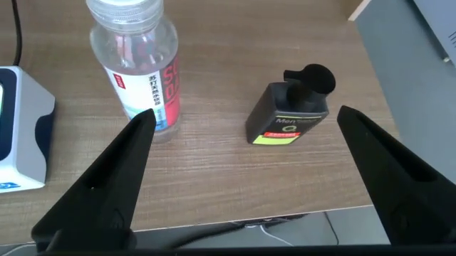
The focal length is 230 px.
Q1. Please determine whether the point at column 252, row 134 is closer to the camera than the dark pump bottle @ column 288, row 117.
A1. No.

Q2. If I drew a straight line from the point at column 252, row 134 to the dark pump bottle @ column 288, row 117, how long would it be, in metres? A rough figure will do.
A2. 0.07 m.

